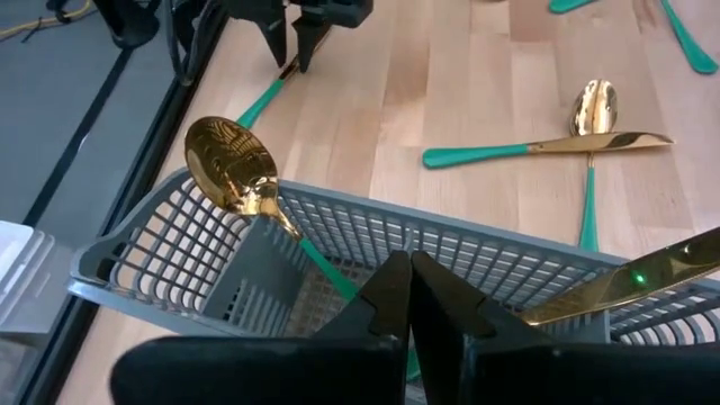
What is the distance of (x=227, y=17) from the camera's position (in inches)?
20.56

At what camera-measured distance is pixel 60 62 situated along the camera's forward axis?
2.020 meters

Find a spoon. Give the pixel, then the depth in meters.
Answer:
(232, 169), 0.188 meters

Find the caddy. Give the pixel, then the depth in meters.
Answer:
[336, 243], 0.285 meters

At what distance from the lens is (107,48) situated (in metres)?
2.024

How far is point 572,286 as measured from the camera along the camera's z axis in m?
0.207

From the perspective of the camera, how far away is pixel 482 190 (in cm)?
35.0

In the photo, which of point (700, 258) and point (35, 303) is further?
point (35, 303)

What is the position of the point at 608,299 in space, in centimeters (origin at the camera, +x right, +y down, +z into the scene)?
(11.4, 4.3, 16.7)

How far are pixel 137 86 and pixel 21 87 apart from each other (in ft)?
2.358

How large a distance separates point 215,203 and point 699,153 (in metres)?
0.421

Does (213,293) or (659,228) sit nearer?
(213,293)

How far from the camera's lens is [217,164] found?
18.4 centimetres

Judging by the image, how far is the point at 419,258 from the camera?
3.86 inches

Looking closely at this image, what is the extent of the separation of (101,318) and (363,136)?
314mm

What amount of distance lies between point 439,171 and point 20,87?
102.01 inches

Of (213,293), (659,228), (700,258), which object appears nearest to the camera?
(700,258)

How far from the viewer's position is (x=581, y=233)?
31.7 centimetres

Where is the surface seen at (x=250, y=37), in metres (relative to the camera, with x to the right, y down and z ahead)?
(-0.155, -0.232, 0.498)
